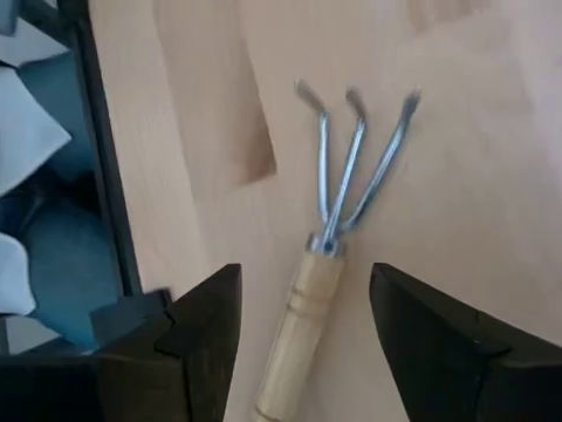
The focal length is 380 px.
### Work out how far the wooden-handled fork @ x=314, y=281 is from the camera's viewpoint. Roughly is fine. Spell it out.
six inches

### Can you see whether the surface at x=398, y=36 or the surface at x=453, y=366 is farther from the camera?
the surface at x=398, y=36

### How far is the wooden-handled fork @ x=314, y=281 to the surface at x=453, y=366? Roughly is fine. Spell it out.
three inches

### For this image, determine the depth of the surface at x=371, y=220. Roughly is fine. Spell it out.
six inches

